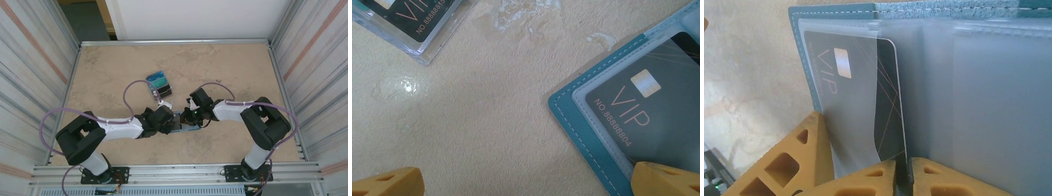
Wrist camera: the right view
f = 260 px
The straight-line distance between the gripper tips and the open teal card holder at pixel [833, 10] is 6.8 centimetres.
